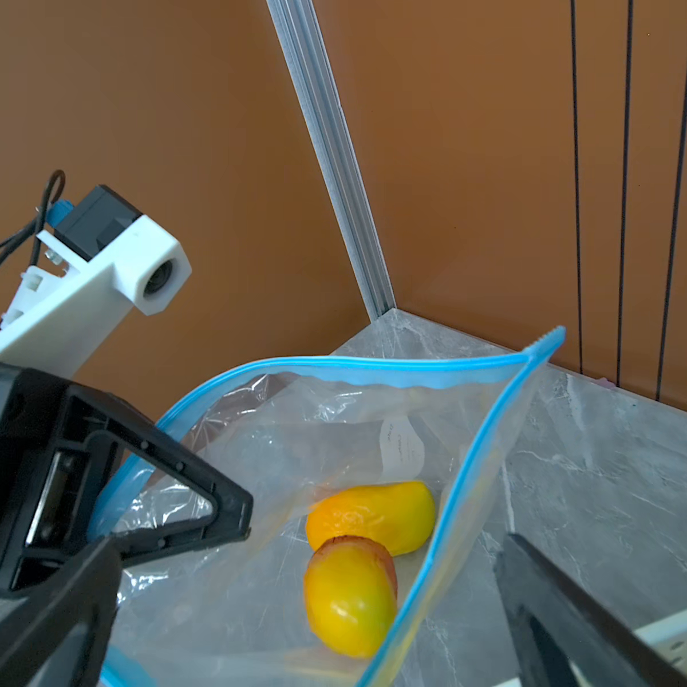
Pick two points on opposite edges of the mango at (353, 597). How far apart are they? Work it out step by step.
Real span ≈ 5.7 cm
Edge pixels: (304, 597), (397, 597)
Span in pixels = 397 - 304 = 93 px
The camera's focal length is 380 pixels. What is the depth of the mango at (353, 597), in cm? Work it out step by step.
Depth = focal length * real span / span in pixels = 380 * 5.7 / 93 = 23.3 cm
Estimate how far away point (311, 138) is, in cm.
59.2
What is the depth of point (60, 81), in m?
0.43
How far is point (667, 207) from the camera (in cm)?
30.9
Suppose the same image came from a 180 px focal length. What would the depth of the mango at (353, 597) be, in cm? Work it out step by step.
Depth = focal length * real span / span in pixels = 180 * 5.7 / 93 = 11.0 cm
